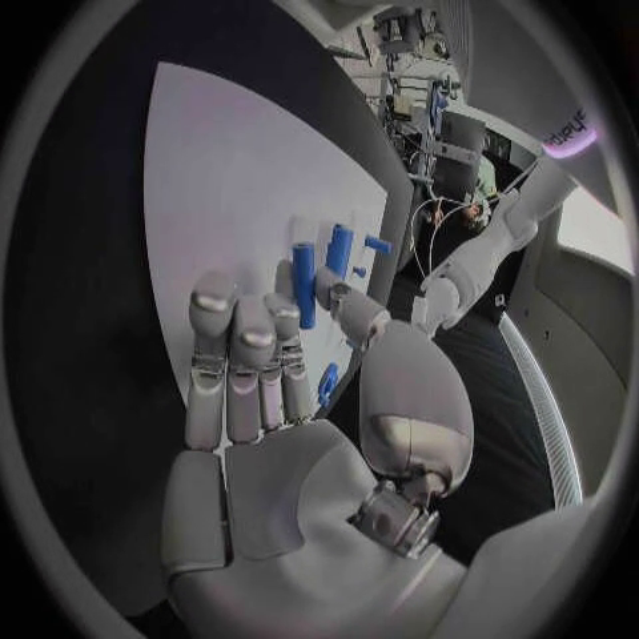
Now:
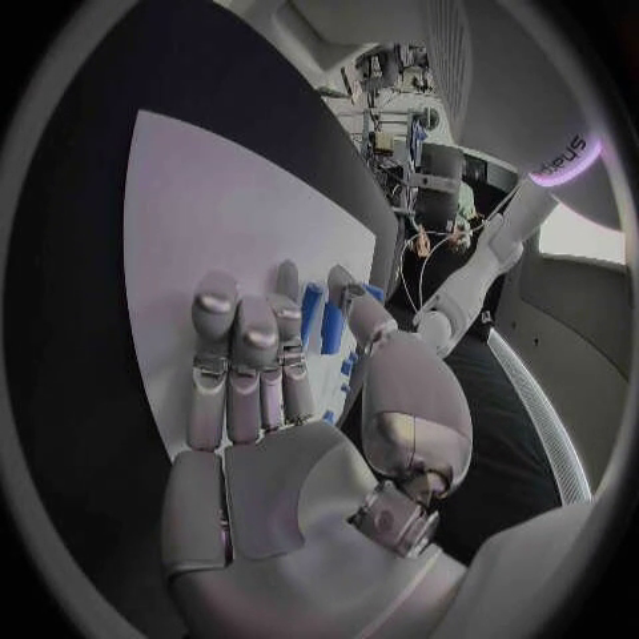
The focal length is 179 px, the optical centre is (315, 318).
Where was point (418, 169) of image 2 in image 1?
[438, 138]
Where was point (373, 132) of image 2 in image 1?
[391, 95]
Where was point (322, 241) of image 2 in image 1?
[333, 189]
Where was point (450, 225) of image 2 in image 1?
[468, 198]
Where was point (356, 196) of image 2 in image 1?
[368, 152]
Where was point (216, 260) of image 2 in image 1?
[234, 192]
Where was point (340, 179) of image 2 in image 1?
[351, 133]
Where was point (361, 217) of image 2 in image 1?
[373, 174]
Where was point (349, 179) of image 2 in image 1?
[361, 134]
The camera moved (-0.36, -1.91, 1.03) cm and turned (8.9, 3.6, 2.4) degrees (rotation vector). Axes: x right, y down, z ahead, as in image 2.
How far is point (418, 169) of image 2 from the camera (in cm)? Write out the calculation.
Same point in image 1: (438, 138)
Lens distortion: too large to triangulate
Depth by eye ≈ 102.0 cm
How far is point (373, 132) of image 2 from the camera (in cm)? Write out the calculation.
Same point in image 1: (391, 95)
Lens distortion: too large to triangulate
Depth by eye ≈ 97.4 cm
